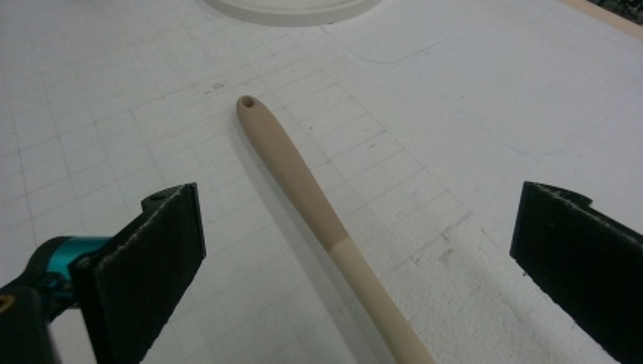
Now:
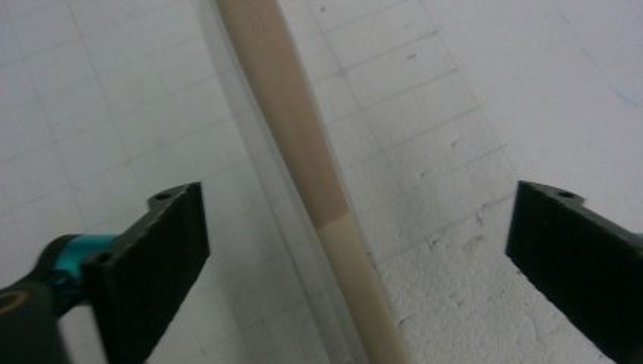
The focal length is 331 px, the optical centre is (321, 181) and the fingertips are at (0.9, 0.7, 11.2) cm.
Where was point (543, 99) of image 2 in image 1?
[465, 157]
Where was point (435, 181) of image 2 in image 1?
[408, 217]
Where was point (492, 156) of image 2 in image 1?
[442, 196]
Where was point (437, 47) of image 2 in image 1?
[388, 138]
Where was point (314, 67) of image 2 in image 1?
[310, 160]
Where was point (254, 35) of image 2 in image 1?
[270, 144]
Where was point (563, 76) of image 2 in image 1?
[474, 143]
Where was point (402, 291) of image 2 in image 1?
[403, 298]
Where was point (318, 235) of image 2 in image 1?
[330, 256]
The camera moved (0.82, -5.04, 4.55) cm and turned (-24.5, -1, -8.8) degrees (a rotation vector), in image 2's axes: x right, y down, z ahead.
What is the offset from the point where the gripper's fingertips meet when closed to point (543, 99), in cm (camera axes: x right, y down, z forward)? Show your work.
Same point in image 1: (465, 157)
Lens distortion: small
With the camera's turn undone = (465, 157) rotated by (24.5, 1, 8.8) degrees = (504, 28)
Disparity in y = 28 - 99 = -71 px
Pixels from centre = 28 - 181 = -153 px
Depth = (focal length × move down - pixels from centre × move ahead) / disparity = (331 × (-5.04) - (-153) × 4.55) / (-71) = (-1668.24 - (-696.15)) / (-71) = -972.09 / (-71) = 13.7 cm
Right of the camera = (x - centre x) × depth / focal length = (543 - 321) × 13.7 / 331 = 9.2 cm
Down from the camera = (y - centre y) × depth / focal length = (99 - 181) × 13.7 / 331 = -3.4 cm
From the fingertips = (right, down, depth) - fingertips = (9.2, -3.4, 13.7) - (0.9, 0.7, 11.2) = (8.3, -4.1, 2.5) cm
Between the fingers? no
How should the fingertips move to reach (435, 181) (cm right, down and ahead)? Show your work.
Same point in image 1: (408, 217)
Lens distortion: small
With the camera's turn undone = (408, 217) rotated by (24.5, 1, 8.8) degrees = (422, 86)
Disparity in y = 86 - 181 = -95 px
Pixels from centre = 86 - 181 = -95 px
Depth = (focal length × move down - pixels from centre × move ahead) / disparity = (331 × (-5.04) - (-95) × 4.55) / (-95) = (-1668.24 - (-432.25)) / (-95) = -1235.99 / (-95) = 13.0 cm
Right of the camera = (x - centre x) × depth / focal length = (435 - 321) × 13.0 / 331 = 4.5 cm
Down from the camera = (y - centre y) × depth / focal length = (181 - 181) × 13.0 / 331 = 0.0 cm
From the fingertips = (right, down, depth) - fingertips = (4.5, 0.0, 13.0) - (0.9, 0.7, 11.2) = (3.6, -0.7, 1.8) cm
Between the fingers? no
